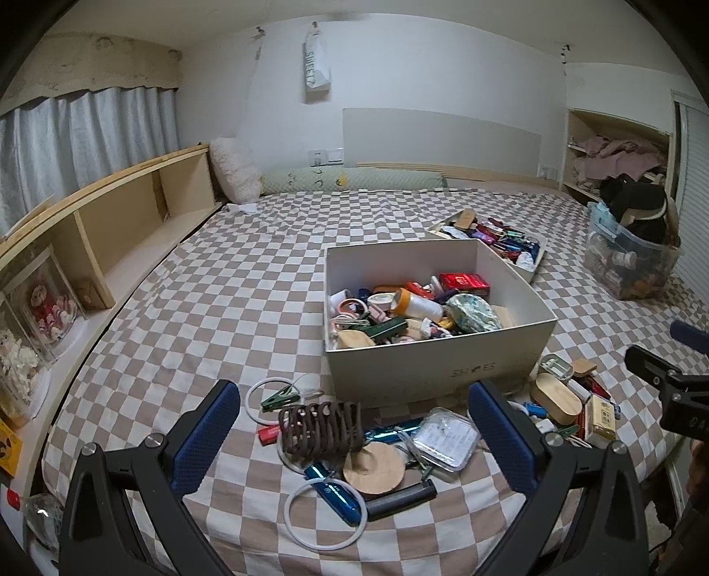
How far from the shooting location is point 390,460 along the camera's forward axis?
0.850 feet

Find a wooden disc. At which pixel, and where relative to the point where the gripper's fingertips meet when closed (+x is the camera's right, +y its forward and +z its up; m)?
[375,468], offset (0.025, 0.120, -0.139)

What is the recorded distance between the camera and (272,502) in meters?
0.219

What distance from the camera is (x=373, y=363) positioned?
0.287 metres

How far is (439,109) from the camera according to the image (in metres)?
1.051

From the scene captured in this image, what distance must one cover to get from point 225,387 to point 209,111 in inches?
58.76

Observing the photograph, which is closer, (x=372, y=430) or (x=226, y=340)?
(x=372, y=430)

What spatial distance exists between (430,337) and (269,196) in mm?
1063

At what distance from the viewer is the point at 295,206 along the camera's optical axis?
989 mm

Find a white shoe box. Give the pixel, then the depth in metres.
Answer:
(437, 370), 0.306 metres

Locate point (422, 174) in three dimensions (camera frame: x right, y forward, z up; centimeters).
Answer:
(33.6, 117.3, 61.9)

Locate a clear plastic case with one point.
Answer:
[446,437]

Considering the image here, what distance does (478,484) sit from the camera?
0.229m

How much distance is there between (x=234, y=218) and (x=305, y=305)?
583 mm

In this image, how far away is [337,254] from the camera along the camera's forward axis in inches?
19.18

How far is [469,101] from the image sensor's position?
1008mm

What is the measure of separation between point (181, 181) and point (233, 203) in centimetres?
26.4

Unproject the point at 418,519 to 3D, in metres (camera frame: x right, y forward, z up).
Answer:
(0.068, 0.207, -0.218)

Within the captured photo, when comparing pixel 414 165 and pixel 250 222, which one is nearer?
pixel 250 222

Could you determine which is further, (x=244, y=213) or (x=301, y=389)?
(x=244, y=213)
